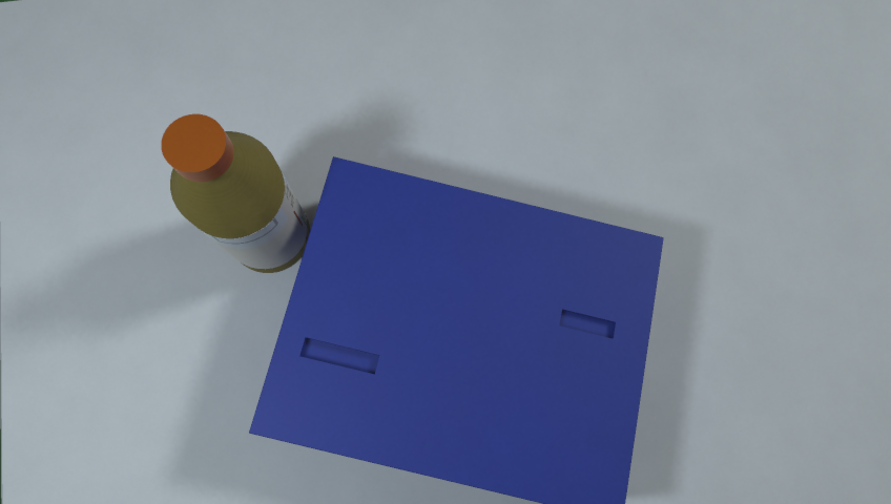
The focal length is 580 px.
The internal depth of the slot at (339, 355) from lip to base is 0.2 inches.
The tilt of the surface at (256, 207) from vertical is 27°.
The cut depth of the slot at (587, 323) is 0.2 inches.
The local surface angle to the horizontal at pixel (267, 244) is 90°.
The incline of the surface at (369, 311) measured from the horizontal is 0°.
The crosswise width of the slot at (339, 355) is 0.5 inches.
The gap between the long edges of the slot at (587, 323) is 0.4 inches.
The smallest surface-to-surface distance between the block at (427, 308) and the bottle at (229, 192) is 0.6 inches.
